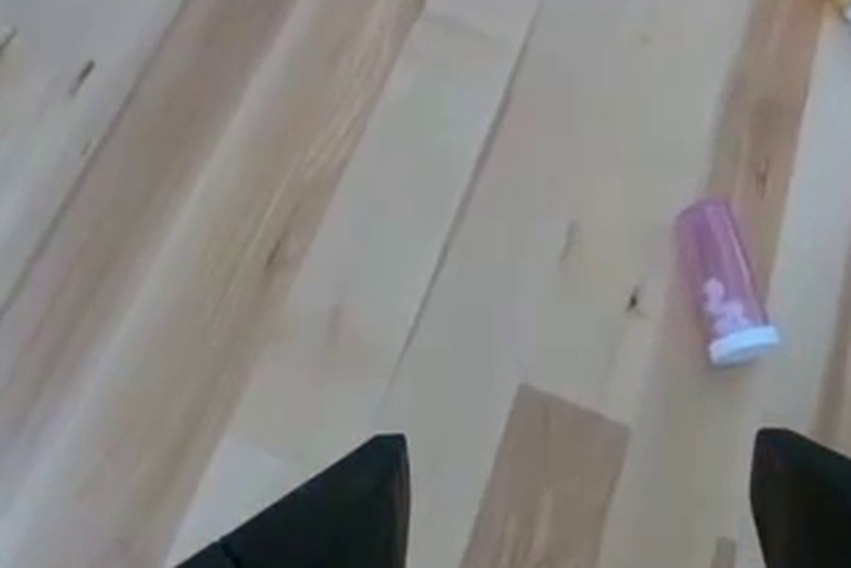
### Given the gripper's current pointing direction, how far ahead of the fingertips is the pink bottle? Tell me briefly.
Around 20.7cm forward.

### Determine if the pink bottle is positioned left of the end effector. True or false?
false

